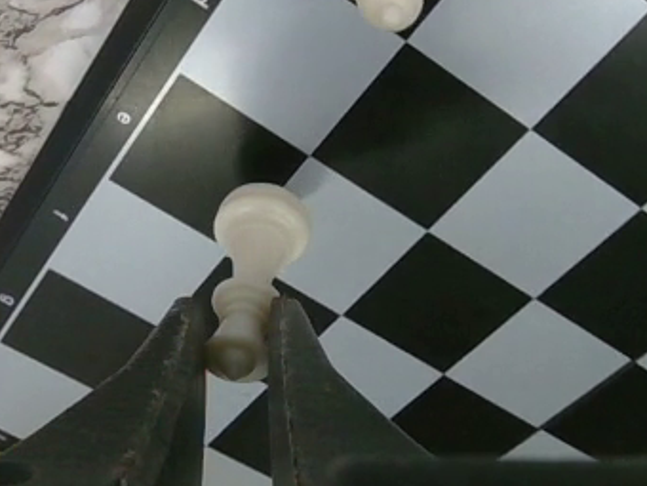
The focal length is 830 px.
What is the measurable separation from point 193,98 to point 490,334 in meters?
0.091

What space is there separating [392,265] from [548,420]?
0.214ft

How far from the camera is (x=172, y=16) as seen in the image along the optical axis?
0.507 ft

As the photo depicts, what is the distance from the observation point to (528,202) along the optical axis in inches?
6.97

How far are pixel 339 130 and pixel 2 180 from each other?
8.9 centimetres

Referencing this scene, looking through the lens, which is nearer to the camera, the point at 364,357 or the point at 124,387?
the point at 124,387

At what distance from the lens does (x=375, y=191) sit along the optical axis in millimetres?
177

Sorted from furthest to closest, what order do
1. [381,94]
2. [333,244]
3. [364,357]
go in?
1. [364,357]
2. [333,244]
3. [381,94]

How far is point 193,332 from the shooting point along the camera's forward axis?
0.122 metres

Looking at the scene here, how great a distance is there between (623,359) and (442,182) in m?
0.068

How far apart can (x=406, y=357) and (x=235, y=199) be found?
69 mm

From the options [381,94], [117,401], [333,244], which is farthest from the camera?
[333,244]

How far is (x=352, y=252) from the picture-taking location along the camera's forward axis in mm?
187

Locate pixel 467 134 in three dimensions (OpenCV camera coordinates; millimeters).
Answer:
(29, -22, 168)

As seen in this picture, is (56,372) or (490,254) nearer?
(490,254)

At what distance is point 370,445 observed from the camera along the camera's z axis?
3.25 inches

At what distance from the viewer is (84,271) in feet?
0.637

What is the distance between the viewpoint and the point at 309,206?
0.591 ft

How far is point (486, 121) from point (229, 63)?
0.052 m

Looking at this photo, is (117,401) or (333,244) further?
(333,244)

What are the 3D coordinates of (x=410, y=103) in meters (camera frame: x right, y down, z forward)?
(0.017, -0.028, 0.164)

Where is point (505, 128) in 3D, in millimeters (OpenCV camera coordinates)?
(36, -23, 167)

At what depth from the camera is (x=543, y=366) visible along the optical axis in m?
0.206
